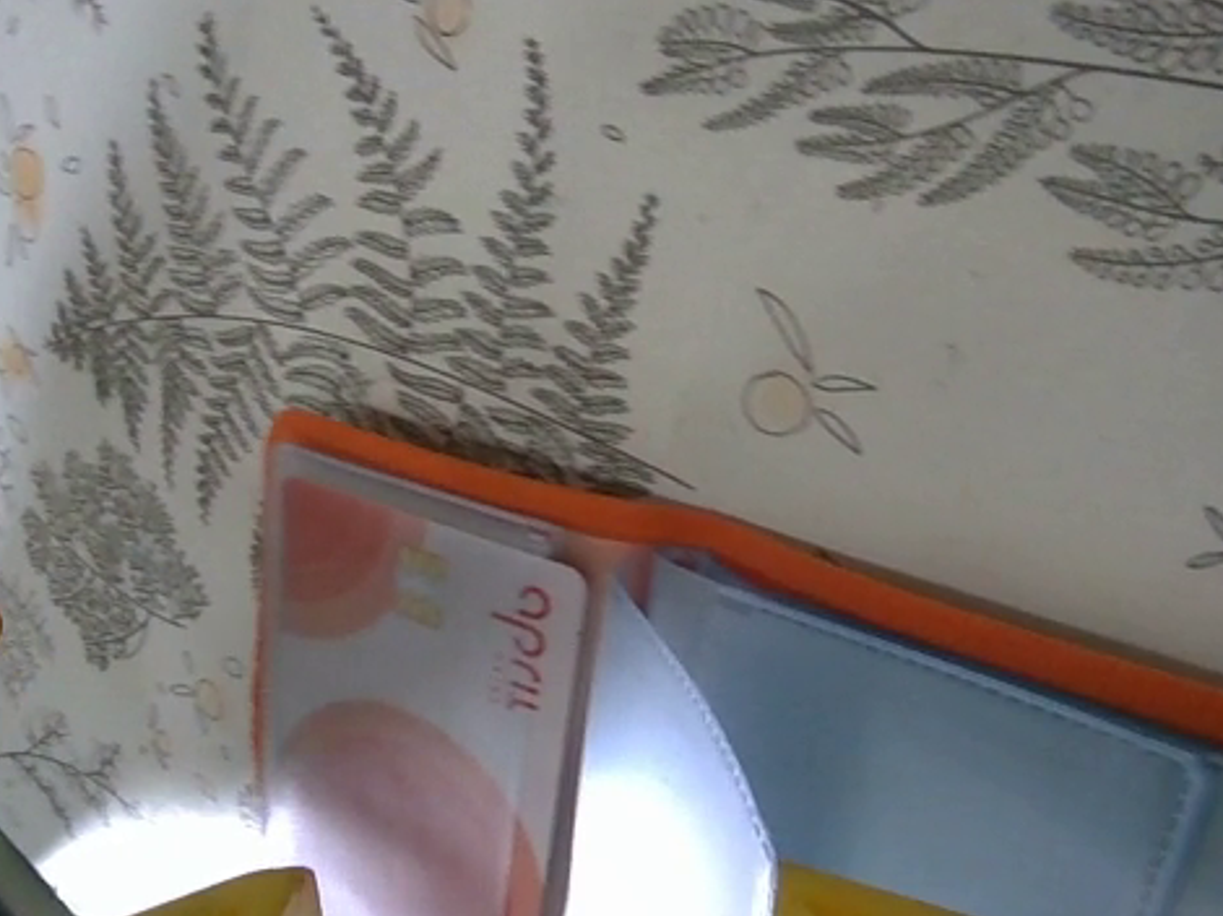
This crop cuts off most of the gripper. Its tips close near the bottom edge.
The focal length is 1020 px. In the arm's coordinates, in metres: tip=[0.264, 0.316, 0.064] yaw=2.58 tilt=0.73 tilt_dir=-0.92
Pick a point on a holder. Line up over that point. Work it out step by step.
Holder: pixel (919, 618)
Spot straight below the gripper: (734, 759)
Offset right in the picture ≈ 0.019 m
Offset up in the picture ≈ 0.020 m
Picture right, in the arm's axes = (cos(yaw), sin(yaw)) = (cos(2.58), sin(2.58)) = (-0.846, 0.533)
Picture up, in the arm's axes = (-sin(yaw), cos(yaw)) = (-0.533, -0.846)
Move = offset right · picture right + offset up · picture up = 0.019 · (-0.846, 0.533) + 0.020 · (-0.533, -0.846) = (-0.027, -0.007) m
Target = tip + move = (0.264, 0.316) + (-0.027, -0.007) = (0.237, 0.309) m
Distance to move = √((-0.027)² + (-0.007)²) = 0.028 m
Lined up before the move (within 0.02 m)? 0.028 ≥ 0.02, so no
